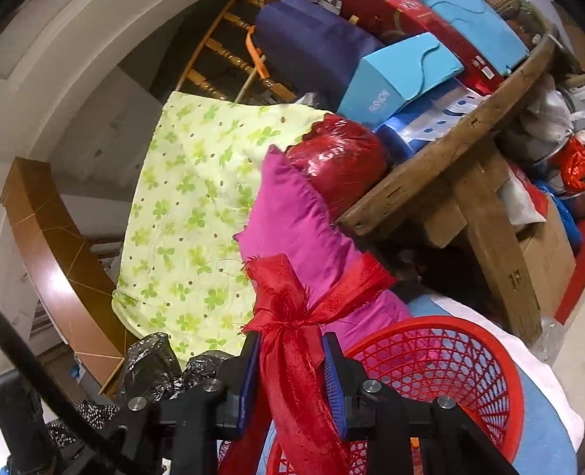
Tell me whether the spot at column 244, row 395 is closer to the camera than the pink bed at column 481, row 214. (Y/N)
This photo doesn't show any pink bed.
Is it the case that the spot at column 179, row 70 lies farther from the camera than the spot at column 465, row 167? (Y/N)
Y
